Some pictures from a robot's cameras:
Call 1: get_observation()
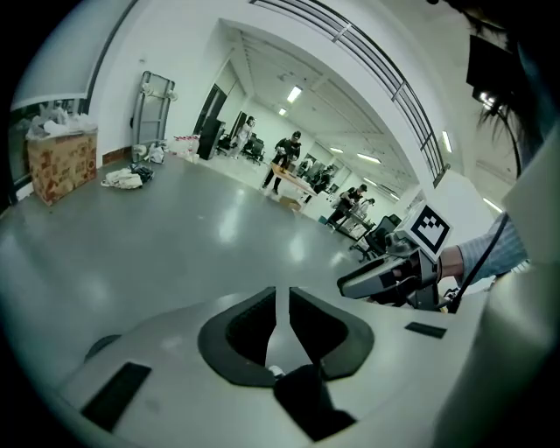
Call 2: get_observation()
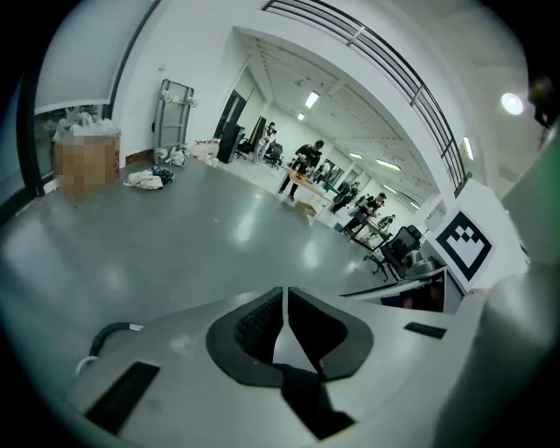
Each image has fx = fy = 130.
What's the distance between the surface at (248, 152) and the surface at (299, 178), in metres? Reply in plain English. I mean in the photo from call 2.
I get 3.79 m.
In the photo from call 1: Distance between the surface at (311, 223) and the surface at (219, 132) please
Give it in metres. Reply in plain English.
About 3.17 m, straight-line.
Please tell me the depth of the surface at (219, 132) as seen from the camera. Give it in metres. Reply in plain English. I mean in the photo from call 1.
About 2.76 m.
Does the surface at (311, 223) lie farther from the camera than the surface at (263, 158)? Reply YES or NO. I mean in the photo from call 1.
NO
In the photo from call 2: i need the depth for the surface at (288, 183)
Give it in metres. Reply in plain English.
3.88 m.
